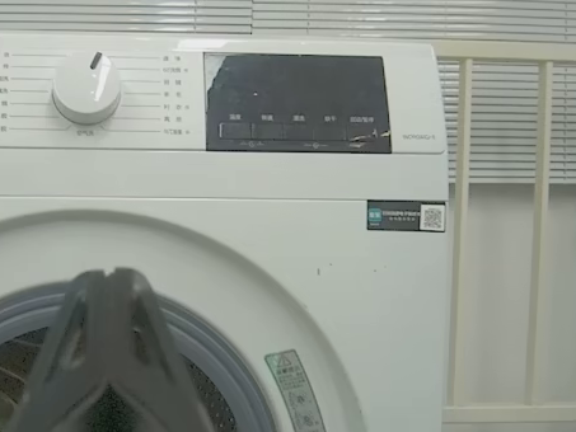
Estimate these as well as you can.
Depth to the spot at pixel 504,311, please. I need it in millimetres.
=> 1686 mm
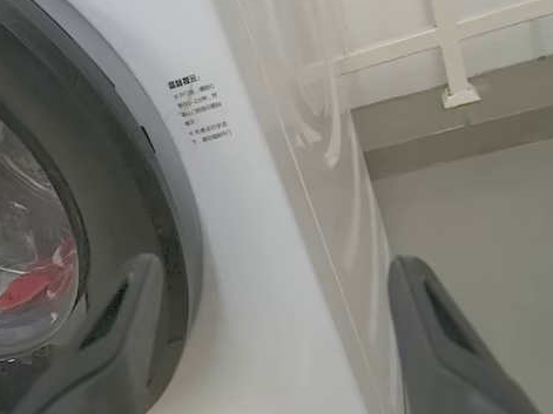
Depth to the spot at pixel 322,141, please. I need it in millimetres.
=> 530 mm
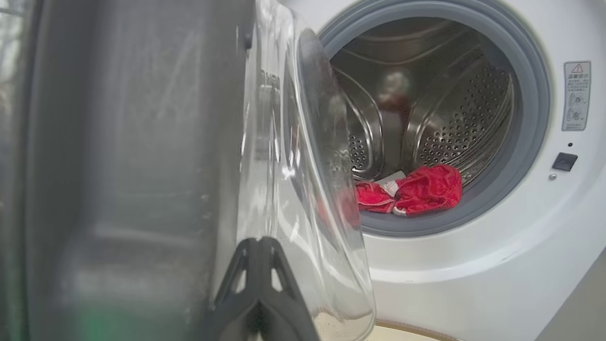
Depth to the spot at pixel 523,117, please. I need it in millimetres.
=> 455 mm
